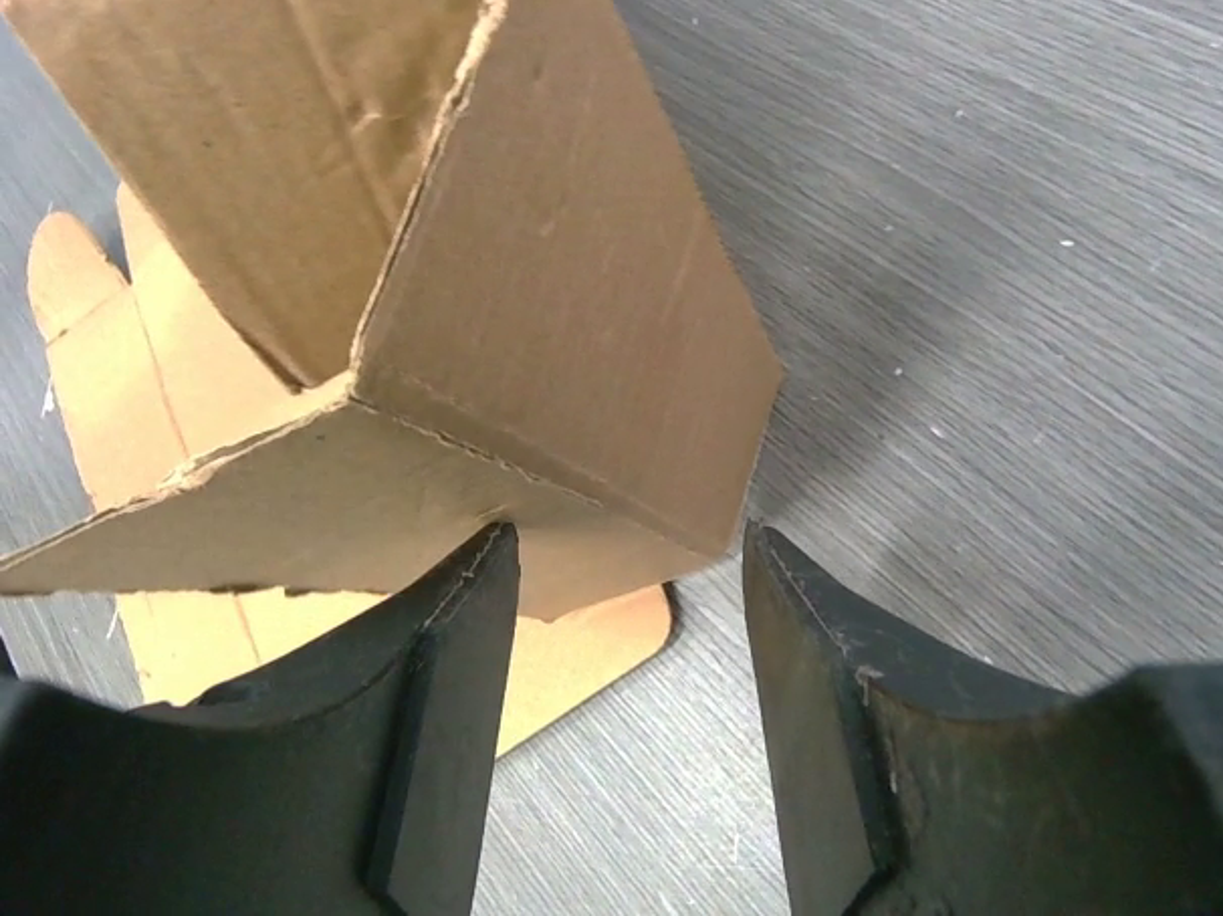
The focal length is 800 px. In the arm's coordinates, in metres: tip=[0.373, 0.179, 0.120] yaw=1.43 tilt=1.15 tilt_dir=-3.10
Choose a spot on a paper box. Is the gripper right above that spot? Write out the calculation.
Paper box: pixel (562, 291)
Where the gripper would land: (727, 564)
Gap right in the image ≈ 0.007 m (measured parallel to the ground, though from here the point appears left of the landing spot)
Gap up in the image ≈ 0.032 m
Image right, in the arm's axes = (cos(yaw), sin(yaw)) = (cos(1.43), sin(1.43)) = (0.140, 0.990)
Image up, in the arm's axes = (-sin(yaw), cos(yaw)) = (-0.990, 0.140)
Move = gap right × image right + gap up × image up = 0.007 × (0.140, 0.990) + 0.032 × (-0.990, 0.140) = (-0.031, 0.011) m
New position = tip + move = (0.373, 0.179) + (-0.031, 0.011) = (0.342, 0.190) m
Length of the move = √((-0.031)² + 0.011²) = 0.033 m
Lined up (within 0.02 m)? 0.033 ≥ 0.02, so no
